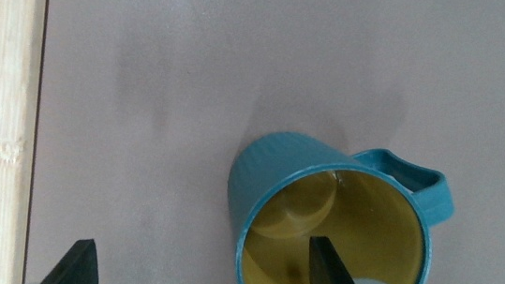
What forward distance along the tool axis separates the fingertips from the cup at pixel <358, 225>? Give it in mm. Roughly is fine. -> 47 millimeters
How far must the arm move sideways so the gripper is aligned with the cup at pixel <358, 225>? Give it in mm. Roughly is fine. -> 88 millimeters right
